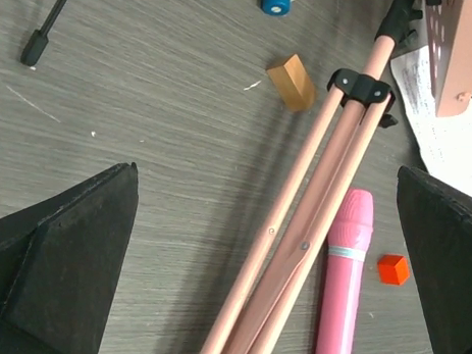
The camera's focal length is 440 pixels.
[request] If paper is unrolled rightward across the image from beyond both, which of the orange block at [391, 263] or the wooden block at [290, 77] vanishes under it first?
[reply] the wooden block
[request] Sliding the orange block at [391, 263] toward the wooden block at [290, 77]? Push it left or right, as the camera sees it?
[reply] left
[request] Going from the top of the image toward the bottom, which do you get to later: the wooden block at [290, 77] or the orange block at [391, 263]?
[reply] the orange block
